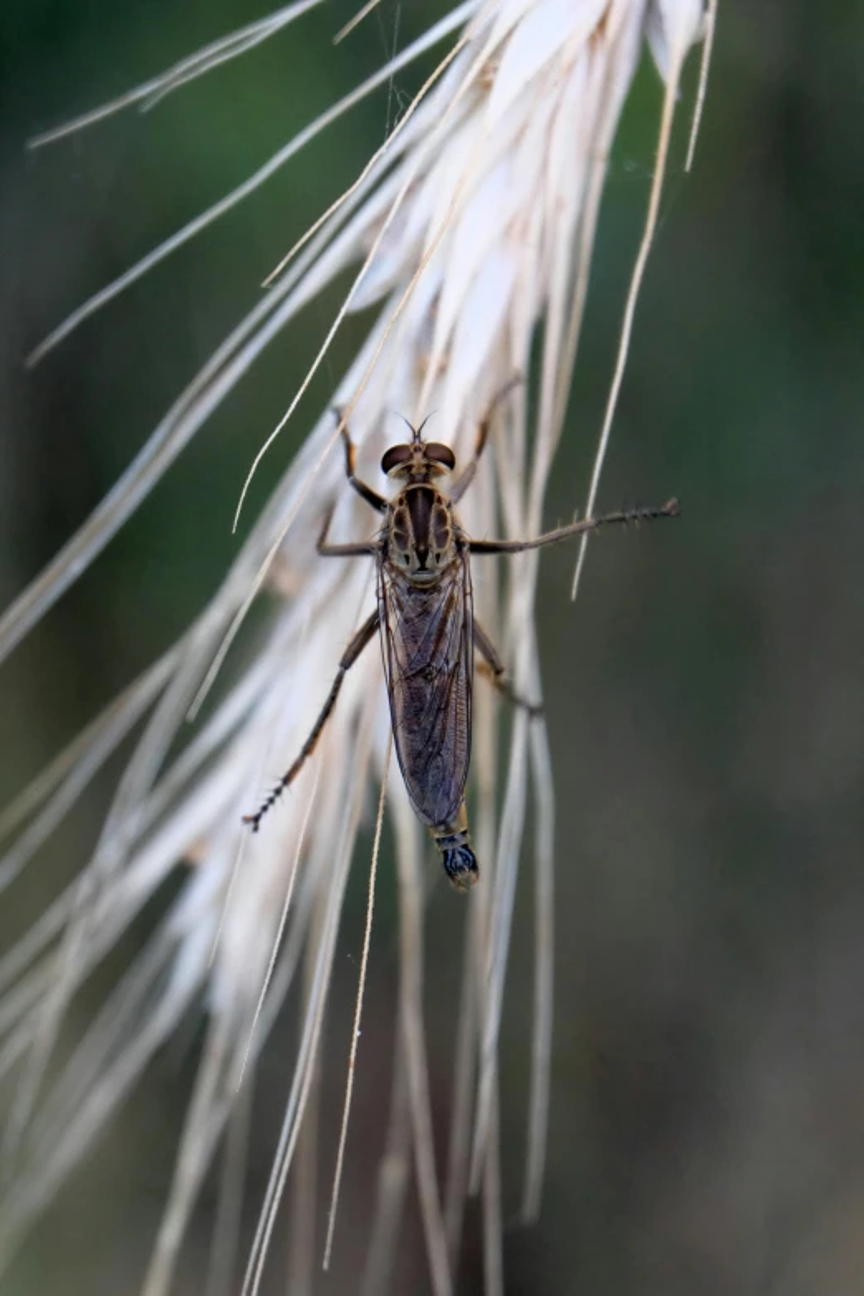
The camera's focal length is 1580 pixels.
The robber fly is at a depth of 71 millimetres.
